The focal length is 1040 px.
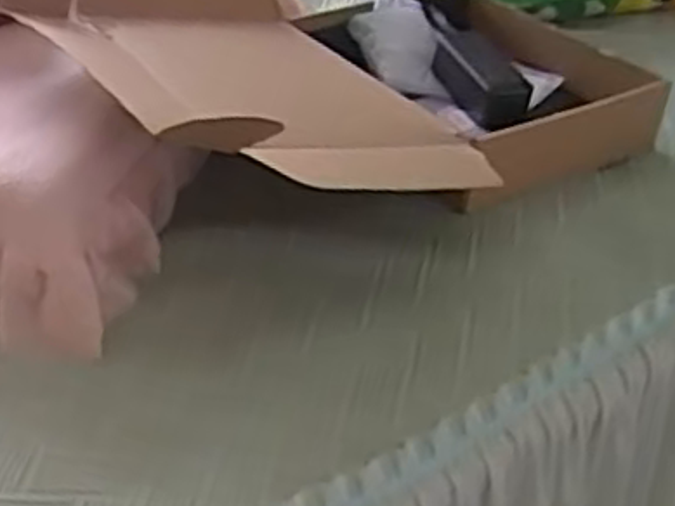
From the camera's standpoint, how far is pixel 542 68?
1062mm

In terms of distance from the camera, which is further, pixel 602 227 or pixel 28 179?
pixel 602 227

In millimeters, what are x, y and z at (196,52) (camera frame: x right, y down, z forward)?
(-129, -185, 952)

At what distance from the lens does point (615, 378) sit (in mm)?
810

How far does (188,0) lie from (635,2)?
49.5 centimetres

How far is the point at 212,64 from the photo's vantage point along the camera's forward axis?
93.9cm

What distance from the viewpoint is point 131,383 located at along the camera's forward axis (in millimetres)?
777

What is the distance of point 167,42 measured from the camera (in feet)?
3.078

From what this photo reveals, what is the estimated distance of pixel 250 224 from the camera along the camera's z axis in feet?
2.970

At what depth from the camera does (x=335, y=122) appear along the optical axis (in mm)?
892

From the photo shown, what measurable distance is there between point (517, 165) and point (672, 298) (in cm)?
19.5

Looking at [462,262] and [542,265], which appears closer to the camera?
[462,262]

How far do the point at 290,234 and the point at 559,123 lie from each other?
0.880 feet

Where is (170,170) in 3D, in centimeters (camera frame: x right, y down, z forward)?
(-14.3, -7.1, 88.6)

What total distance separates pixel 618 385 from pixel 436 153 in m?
0.229

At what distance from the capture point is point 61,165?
2.736 ft

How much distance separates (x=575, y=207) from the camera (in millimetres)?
991

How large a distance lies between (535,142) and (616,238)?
0.112 meters

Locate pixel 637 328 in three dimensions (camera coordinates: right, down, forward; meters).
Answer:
(0.224, 0.057, 0.825)

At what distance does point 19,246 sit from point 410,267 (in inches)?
12.41

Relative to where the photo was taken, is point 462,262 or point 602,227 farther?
point 602,227
